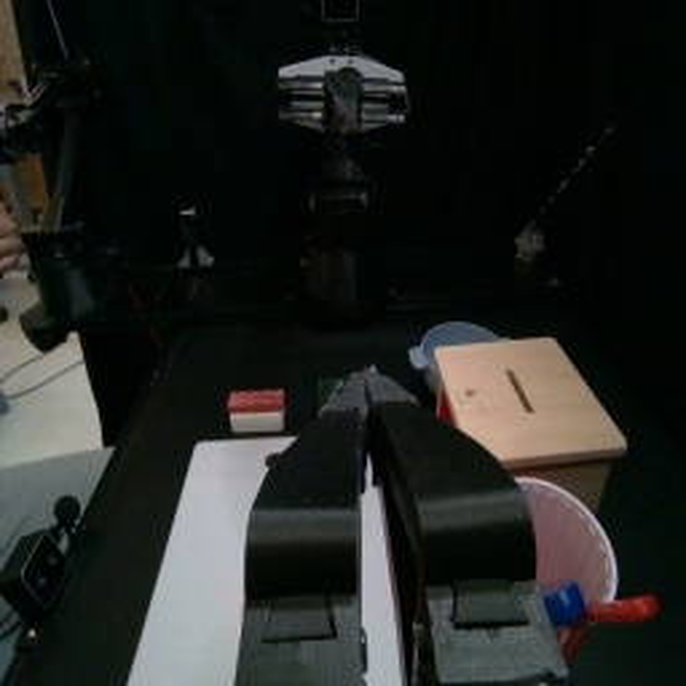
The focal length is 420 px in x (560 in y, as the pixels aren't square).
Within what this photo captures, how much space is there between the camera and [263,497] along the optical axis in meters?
0.08

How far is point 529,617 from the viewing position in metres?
0.07

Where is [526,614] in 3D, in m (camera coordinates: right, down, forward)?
(0.031, 0.034, 0.069)

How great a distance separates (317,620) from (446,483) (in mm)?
30

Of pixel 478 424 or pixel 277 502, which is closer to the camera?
pixel 277 502

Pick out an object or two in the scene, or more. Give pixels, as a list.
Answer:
- wooden box (523,403)
- blue-grey bowl (454,333)

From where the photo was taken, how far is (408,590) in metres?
0.10

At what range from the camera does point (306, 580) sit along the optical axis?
0.07 m

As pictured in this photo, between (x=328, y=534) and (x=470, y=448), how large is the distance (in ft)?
0.12

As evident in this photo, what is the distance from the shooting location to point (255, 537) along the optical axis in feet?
0.24

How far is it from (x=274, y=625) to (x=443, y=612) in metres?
0.03

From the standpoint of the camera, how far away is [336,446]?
0.09 meters

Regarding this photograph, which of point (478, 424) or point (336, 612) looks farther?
point (478, 424)

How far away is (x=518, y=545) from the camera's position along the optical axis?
7.1 centimetres

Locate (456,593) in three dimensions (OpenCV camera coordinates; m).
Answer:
(0.020, 0.032, 0.071)

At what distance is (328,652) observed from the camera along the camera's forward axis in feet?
0.22
